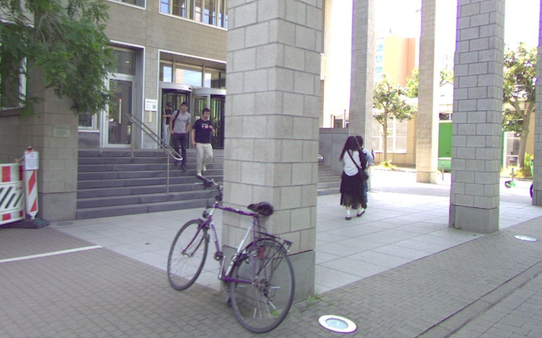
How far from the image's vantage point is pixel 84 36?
20.0 feet

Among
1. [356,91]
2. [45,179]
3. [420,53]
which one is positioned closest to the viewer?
[45,179]

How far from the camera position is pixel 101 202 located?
340 inches

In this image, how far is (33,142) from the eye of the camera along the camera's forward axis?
7721 mm

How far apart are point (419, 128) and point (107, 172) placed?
14.4 metres

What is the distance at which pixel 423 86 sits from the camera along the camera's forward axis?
783 inches

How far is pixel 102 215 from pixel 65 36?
4062 millimetres

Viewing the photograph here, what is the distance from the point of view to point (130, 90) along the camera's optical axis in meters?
15.1

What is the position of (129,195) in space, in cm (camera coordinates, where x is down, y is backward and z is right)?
(55, -930, -307)

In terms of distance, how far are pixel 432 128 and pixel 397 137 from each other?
714 inches

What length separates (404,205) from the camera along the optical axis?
37.7ft

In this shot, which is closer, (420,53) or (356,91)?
(356,91)

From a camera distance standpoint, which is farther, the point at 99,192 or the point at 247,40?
the point at 99,192

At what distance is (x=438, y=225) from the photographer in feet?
27.6

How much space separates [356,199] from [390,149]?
98.0ft

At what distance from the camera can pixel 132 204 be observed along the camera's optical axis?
909 centimetres

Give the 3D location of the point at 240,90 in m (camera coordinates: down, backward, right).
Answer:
(-0.71, -4.11, -0.29)

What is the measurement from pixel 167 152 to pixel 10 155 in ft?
11.0

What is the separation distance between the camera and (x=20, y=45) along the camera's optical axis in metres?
5.50

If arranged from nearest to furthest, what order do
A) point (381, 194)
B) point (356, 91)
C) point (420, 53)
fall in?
point (381, 194), point (356, 91), point (420, 53)

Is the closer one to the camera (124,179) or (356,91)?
(124,179)

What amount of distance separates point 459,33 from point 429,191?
25.9 feet

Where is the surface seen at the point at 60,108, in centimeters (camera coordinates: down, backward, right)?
(-106, -757, -382)
